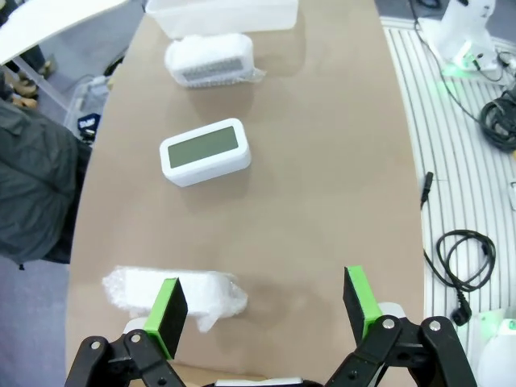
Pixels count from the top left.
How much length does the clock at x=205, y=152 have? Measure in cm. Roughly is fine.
~14 centimeters.
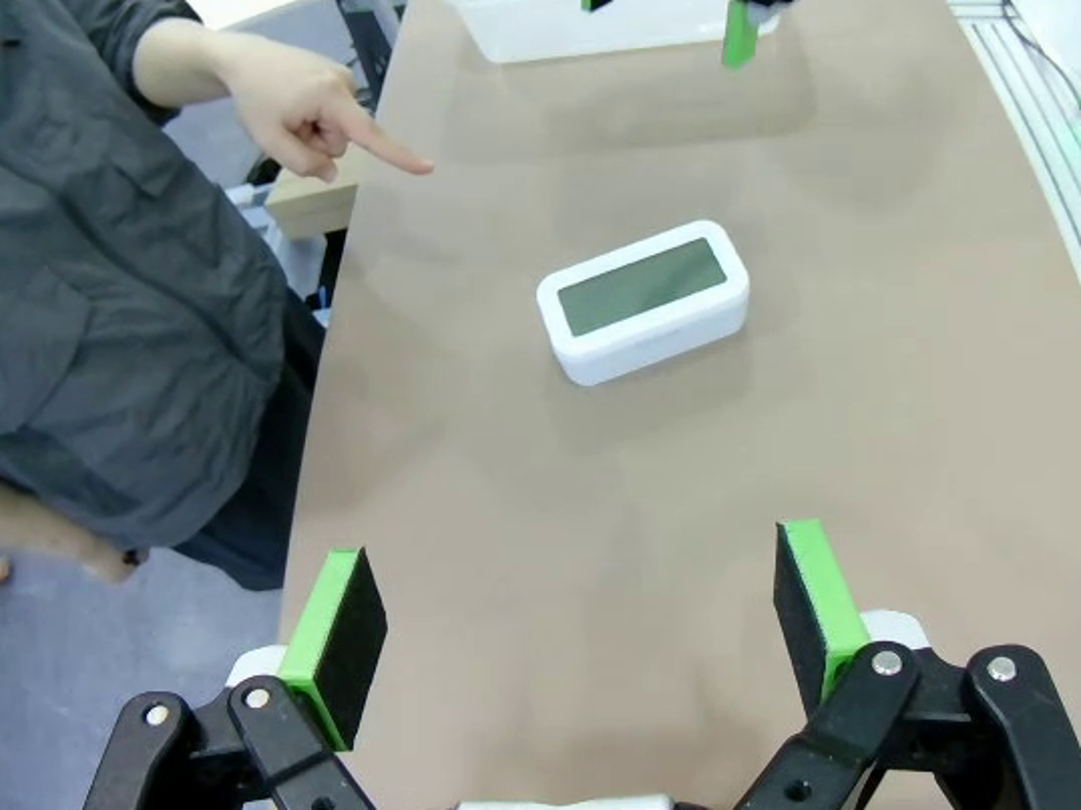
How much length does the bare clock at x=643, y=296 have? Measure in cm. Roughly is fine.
~14 centimeters.
